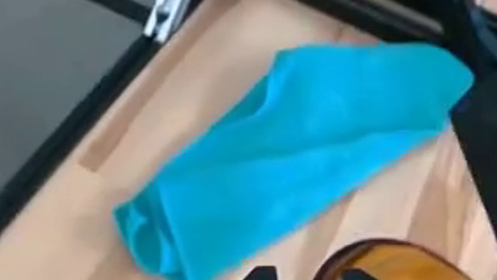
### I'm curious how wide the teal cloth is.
About 4.1 in, judging by the image.

